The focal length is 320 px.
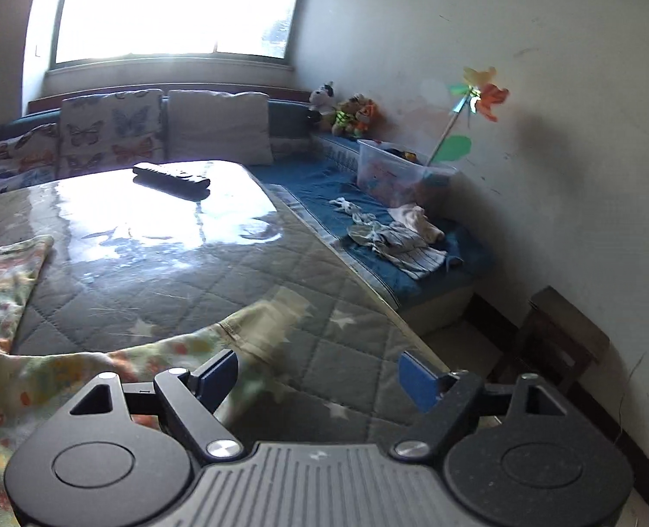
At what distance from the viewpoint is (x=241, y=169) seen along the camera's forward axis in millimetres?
573

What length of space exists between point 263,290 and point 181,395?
20.8 centimetres

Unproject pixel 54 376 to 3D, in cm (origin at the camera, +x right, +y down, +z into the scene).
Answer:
(-17.2, 7.0, 14.0)

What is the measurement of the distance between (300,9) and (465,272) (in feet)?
8.760

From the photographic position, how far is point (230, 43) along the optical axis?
2171mm

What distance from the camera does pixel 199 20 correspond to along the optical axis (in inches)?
75.75

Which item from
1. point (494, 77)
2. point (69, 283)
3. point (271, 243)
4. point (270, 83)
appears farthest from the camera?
point (270, 83)

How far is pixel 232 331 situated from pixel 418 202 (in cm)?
123.4

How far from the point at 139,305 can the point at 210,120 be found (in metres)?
1.661

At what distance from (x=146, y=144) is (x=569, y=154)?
1951mm

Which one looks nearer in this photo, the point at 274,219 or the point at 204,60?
the point at 274,219

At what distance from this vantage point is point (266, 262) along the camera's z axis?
325 millimetres

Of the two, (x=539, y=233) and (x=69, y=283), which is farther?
(x=539, y=233)

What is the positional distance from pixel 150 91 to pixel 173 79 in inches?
32.30

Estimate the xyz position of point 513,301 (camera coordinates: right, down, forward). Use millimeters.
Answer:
(813, 156, 1203)

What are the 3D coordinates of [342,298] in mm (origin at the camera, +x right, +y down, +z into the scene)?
(17, 32, 297)

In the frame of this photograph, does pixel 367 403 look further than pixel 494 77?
No

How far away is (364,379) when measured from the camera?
21.9cm

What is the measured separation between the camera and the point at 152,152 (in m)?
1.471

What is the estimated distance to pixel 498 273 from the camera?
4.129ft

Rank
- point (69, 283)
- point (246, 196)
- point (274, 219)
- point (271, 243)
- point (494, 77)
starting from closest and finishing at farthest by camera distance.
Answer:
point (69, 283) < point (271, 243) < point (274, 219) < point (246, 196) < point (494, 77)

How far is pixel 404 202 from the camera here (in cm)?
133.9

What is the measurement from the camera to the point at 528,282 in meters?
1.137
